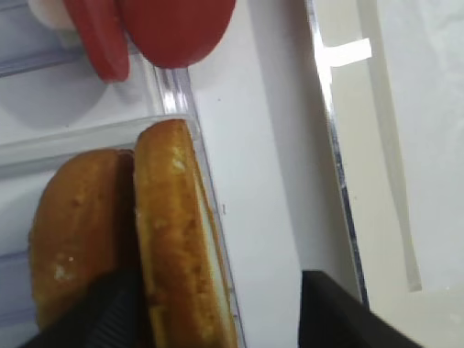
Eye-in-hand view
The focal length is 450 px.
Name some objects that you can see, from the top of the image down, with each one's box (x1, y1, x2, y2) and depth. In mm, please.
- red plastic object: [116, 0, 236, 68], 167 mm
- red plastic object: [64, 0, 129, 83], 148 mm

